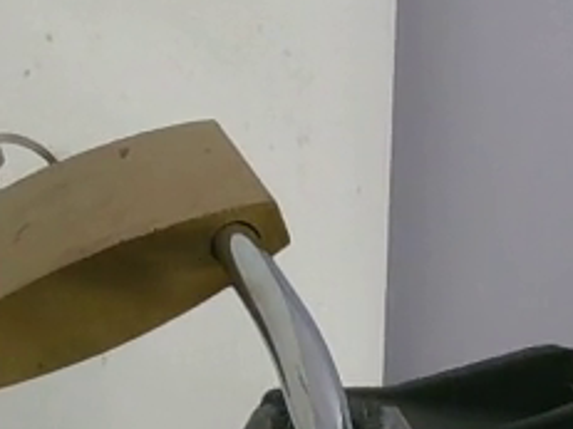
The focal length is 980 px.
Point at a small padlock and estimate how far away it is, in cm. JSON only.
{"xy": [83, 254], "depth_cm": 15.0}
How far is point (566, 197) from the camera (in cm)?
70.3
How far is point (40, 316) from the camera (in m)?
0.156
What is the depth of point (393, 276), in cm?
74.2
